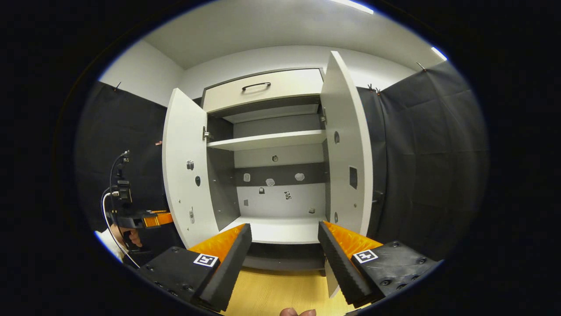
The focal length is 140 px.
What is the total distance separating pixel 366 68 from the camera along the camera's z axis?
896 mm

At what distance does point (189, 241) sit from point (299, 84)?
689 mm

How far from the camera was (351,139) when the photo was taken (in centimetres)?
22.0

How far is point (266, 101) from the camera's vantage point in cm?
45.6

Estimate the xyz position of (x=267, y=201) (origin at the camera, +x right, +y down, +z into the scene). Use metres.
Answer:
(-0.076, 0.250, 0.748)

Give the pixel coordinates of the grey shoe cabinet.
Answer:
[271, 141]

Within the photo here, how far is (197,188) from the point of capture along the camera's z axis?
409 mm

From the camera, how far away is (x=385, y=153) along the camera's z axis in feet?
2.747

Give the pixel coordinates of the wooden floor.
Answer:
(276,289)

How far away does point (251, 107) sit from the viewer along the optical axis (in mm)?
496

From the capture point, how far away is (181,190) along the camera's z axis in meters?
0.317

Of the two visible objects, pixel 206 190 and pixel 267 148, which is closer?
pixel 206 190

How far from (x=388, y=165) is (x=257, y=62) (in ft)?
4.890

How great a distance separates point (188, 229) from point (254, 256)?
419 mm

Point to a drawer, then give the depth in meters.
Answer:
(263,87), 0.447 meters

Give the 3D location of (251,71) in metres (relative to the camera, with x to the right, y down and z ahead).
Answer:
(-0.266, -0.901, 0.989)

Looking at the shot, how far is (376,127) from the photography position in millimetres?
851

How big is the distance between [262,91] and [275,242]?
2.099 ft

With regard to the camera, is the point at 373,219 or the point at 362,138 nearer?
the point at 362,138

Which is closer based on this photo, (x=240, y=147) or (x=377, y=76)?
(x=240, y=147)
